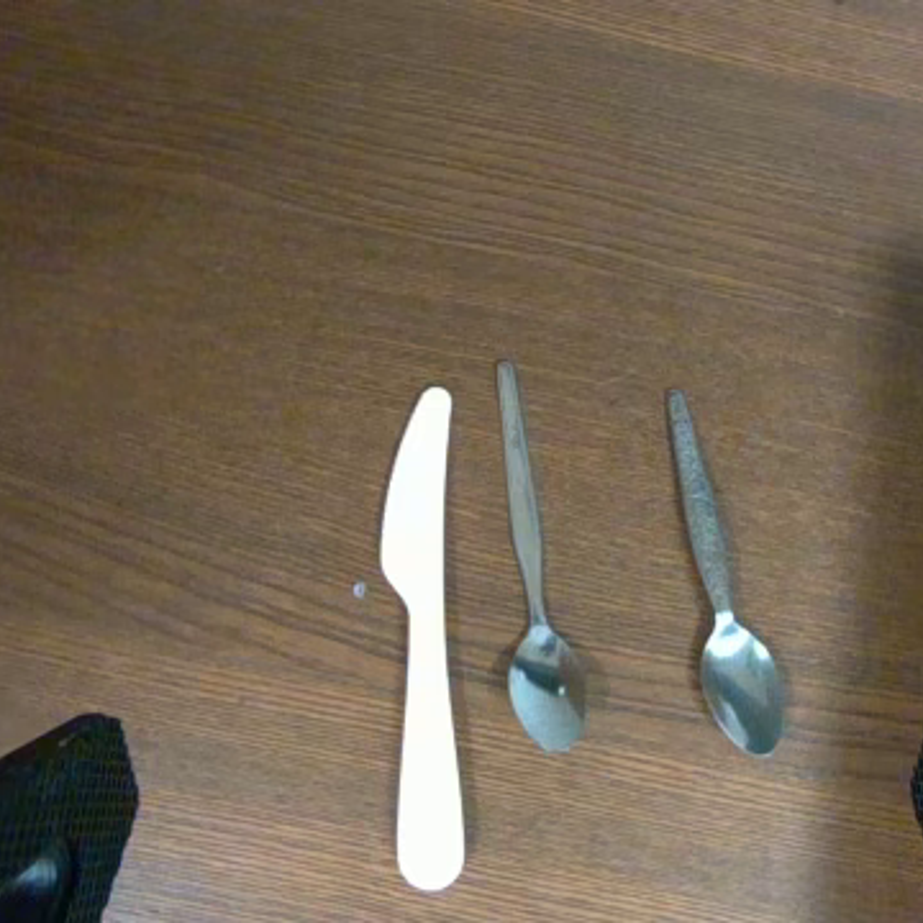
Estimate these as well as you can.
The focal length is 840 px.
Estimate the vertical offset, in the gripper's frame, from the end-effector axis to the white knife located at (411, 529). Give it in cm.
8.3 cm down.

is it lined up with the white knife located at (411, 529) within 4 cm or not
No.

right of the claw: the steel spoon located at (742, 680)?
Yes.

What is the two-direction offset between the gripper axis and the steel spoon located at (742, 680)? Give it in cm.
7.6 cm right; 12.8 cm down.

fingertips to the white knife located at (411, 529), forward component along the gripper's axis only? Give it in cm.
19.2 cm.

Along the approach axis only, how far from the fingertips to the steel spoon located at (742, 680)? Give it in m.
0.162 m.

